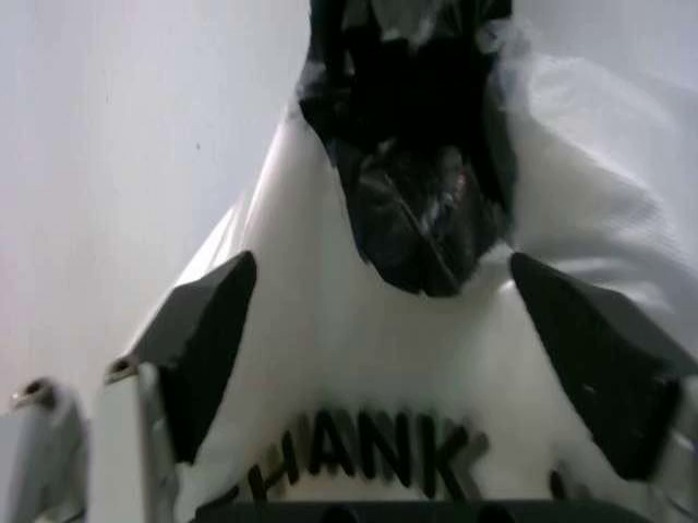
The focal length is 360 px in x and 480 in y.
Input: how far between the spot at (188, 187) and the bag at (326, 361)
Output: 0.117 m.
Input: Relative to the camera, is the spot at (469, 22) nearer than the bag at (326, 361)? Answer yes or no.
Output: Yes.
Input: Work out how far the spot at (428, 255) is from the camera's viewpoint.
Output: 0.114 m.
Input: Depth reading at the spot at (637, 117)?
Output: 0.103 m.
